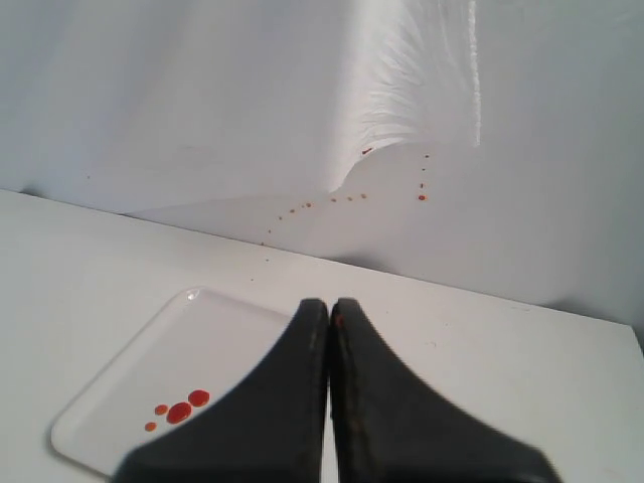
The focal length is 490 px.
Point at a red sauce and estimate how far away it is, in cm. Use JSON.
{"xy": [179, 411], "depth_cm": 52.9}
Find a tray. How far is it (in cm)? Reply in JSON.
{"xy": [202, 333], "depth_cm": 62.9}
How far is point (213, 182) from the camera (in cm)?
75.5
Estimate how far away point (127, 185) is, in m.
0.80
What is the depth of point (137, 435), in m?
0.50
